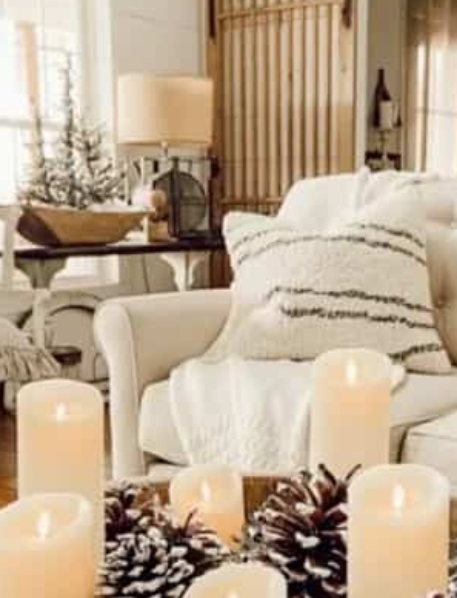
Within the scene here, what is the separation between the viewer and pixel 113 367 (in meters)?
2.05

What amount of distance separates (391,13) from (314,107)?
60.4 inches

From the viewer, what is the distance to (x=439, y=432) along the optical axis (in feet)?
5.69

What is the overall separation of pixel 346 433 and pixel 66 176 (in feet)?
11.3

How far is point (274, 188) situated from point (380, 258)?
3074mm

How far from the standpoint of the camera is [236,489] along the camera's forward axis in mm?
858

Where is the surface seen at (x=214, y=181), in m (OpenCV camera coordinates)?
(-0.08, -0.64, 5.35)

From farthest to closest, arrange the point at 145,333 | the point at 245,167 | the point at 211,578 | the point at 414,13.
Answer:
the point at 414,13 > the point at 245,167 > the point at 145,333 > the point at 211,578

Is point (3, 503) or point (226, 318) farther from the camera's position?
point (3, 503)

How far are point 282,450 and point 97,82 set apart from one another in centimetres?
336

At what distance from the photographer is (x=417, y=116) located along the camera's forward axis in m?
6.43

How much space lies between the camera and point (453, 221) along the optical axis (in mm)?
2372

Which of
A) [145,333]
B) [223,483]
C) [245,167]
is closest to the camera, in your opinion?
[223,483]

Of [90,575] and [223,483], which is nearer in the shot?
[90,575]

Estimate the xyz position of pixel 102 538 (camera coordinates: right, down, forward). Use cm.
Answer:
(-10, 19, 73)

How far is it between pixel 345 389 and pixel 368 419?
3cm

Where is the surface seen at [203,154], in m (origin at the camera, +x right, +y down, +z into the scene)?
(-0.14, -0.78, 5.33)

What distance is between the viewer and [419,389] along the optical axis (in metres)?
1.97

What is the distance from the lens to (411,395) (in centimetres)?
192

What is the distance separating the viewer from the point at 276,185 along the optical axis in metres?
5.19

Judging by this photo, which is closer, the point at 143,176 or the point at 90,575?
the point at 90,575

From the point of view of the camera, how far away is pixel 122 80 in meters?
4.33

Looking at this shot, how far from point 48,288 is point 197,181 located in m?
1.53
